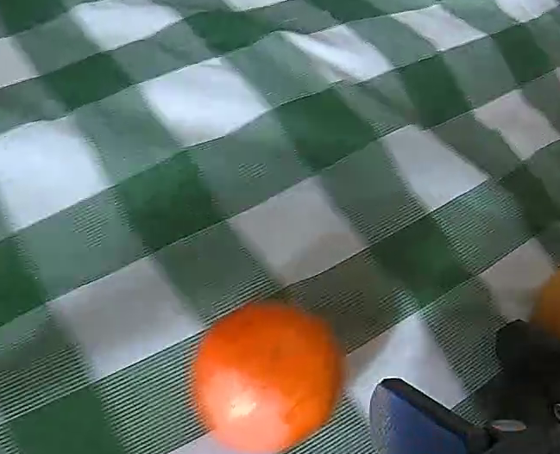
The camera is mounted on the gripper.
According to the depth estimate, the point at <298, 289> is 18.8 cm from the camera.
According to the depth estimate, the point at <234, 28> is 23.8 cm from the camera.
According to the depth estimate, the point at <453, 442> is 10.6 cm from the camera.
